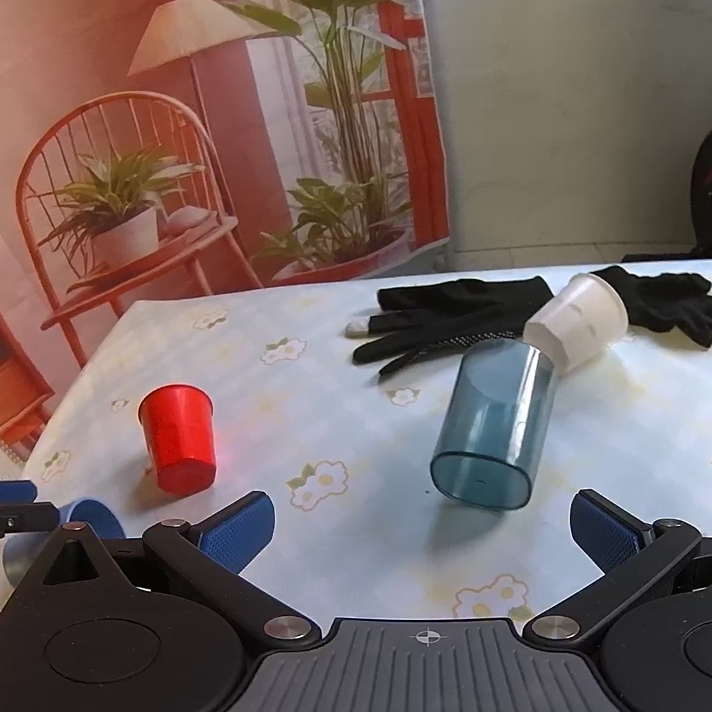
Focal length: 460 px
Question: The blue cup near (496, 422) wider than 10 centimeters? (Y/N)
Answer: N

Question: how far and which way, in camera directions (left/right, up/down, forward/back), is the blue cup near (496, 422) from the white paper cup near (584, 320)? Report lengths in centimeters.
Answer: 8.0 centimeters to the left, 7.1 centimeters down and 6.8 centimeters back

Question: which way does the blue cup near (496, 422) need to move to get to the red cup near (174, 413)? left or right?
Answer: Left

